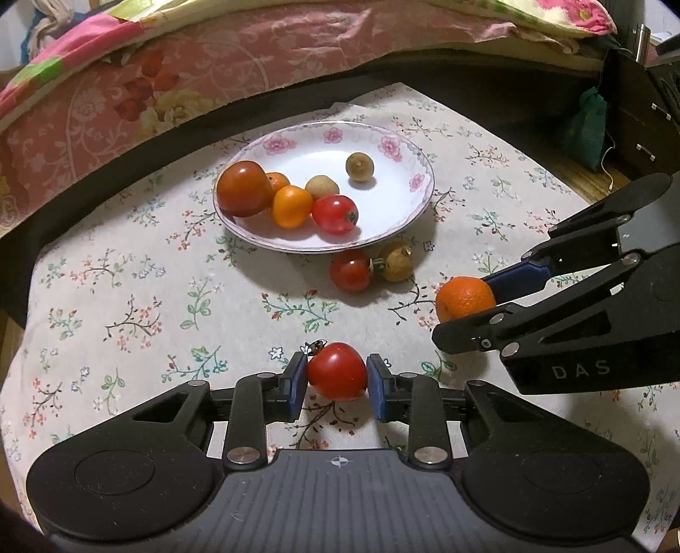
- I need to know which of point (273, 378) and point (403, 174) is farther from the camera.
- I'd go with point (403, 174).
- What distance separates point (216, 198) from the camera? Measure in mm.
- Depth: 218 mm.
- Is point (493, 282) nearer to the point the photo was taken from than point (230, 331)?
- Yes.
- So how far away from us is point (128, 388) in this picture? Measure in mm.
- Maybe 175 mm.
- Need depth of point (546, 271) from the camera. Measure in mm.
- I'd say 137 mm.
